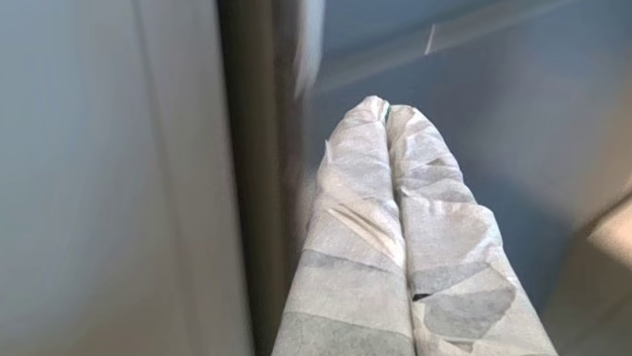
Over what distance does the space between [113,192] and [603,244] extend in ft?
4.104

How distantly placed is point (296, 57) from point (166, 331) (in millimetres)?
361

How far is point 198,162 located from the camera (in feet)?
1.950

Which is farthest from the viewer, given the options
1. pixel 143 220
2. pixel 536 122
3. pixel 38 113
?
pixel 536 122

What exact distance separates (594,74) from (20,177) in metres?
0.714

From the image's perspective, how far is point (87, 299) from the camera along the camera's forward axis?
592 mm

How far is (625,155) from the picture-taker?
1.289 metres

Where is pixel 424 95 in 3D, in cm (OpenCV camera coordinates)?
(10.9, -8.3, 60.5)

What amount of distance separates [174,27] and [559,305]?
3.643ft

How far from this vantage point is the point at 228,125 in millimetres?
597

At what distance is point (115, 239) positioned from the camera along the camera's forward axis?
0.578 meters

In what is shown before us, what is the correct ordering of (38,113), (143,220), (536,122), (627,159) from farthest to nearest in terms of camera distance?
1. (627,159)
2. (536,122)
3. (143,220)
4. (38,113)

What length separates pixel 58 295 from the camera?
0.569 metres

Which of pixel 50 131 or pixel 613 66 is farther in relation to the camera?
pixel 613 66

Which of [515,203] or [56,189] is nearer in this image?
[56,189]

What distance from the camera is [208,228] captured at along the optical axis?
64.8 centimetres

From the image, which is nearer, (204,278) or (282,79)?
(282,79)

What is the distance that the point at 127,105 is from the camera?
1.687 ft

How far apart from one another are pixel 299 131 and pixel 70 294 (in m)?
0.265

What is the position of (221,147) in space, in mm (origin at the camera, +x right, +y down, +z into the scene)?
(-94, -31, 604)

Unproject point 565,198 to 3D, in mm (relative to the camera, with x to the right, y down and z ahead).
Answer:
(407, 32, 983)

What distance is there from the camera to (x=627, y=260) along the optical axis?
1.405m

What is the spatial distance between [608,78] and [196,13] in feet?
2.049
